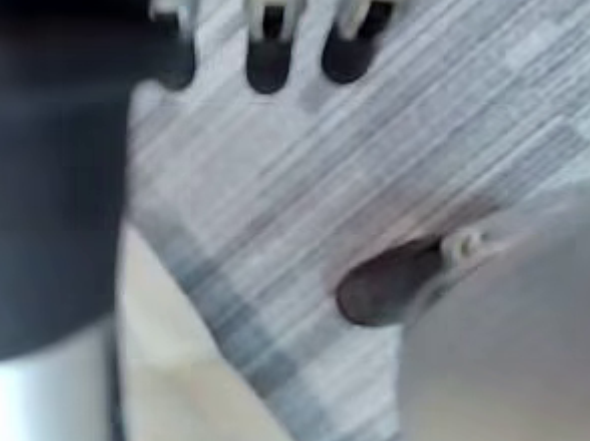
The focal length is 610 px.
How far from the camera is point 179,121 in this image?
2.088 feet

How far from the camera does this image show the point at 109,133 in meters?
0.054

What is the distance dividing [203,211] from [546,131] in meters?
0.317

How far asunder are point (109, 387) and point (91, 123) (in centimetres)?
2.7

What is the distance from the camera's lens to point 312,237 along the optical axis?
601 millimetres

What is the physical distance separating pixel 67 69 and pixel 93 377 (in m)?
0.029

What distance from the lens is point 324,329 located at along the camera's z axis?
59.0 centimetres

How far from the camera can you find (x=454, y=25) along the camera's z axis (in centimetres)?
59.6

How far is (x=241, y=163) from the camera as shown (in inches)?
24.40

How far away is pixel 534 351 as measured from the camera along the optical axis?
176mm

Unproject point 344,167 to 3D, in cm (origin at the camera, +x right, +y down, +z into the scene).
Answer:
(4.4, -5.1, 60.1)

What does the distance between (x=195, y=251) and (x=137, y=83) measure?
57.4cm

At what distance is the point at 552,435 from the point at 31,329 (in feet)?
0.471

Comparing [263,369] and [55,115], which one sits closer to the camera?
[55,115]

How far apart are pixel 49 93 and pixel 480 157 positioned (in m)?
0.567

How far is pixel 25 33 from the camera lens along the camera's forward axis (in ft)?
0.141

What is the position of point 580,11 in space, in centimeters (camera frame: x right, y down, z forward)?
(24.0, -18.1, 57.9)

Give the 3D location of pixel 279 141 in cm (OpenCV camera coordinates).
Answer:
(-1.7, -8.0, 61.5)

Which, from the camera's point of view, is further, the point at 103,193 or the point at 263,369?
the point at 263,369

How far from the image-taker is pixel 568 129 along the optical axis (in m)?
0.571
